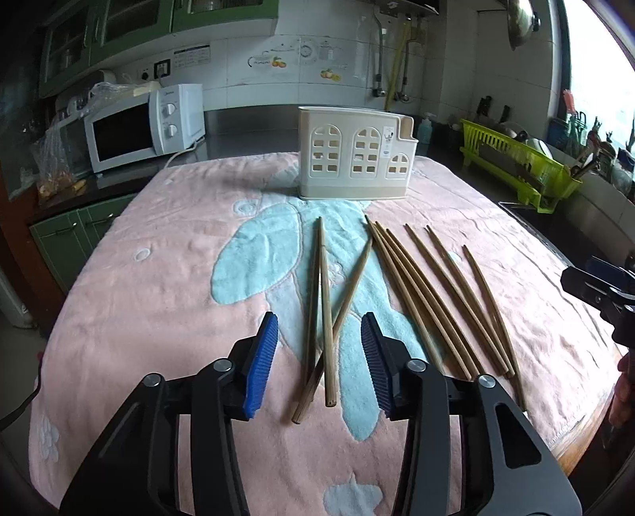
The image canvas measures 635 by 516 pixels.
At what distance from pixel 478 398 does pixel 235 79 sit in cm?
122.0

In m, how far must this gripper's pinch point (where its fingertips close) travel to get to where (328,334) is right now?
0.05

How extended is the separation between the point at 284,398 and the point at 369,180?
13.11 inches

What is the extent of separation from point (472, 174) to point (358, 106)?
2.170 feet

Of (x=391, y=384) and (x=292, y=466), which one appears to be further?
(x=292, y=466)

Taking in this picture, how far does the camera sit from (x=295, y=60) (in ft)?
2.76

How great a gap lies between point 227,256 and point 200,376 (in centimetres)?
21.2

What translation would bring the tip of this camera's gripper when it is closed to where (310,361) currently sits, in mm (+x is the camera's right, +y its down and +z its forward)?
(-7, 45, 45)

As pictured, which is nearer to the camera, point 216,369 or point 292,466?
point 216,369

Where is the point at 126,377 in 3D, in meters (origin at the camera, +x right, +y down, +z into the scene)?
(-0.160, 0.099, 0.135)

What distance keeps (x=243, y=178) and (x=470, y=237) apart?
42.0 cm

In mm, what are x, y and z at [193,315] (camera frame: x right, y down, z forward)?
(-114, 53, 196)

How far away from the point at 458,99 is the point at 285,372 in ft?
4.53

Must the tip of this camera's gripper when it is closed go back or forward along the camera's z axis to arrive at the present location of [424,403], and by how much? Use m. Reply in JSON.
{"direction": "back", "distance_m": 0.075}

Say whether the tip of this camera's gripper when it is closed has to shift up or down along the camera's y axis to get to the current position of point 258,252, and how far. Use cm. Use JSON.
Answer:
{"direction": "up", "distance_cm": 4.0}

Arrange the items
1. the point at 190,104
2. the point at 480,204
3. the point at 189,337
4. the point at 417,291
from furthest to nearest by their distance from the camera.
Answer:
the point at 190,104 → the point at 480,204 → the point at 417,291 → the point at 189,337

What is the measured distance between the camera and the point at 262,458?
0.369 feet

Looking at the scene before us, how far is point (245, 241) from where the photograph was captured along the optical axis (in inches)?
11.25

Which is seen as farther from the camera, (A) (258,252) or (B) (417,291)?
(A) (258,252)

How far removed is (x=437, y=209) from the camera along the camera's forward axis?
1.258 ft

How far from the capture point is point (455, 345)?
184 millimetres

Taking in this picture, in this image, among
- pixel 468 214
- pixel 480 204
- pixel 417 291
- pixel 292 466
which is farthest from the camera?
pixel 480 204

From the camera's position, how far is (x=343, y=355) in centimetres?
18.2

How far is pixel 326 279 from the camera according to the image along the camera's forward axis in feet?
0.76

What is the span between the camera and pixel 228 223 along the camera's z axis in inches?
12.39

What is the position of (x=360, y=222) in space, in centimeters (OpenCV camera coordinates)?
(5.6, -4.8, 33.7)

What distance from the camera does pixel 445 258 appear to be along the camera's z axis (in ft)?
0.93
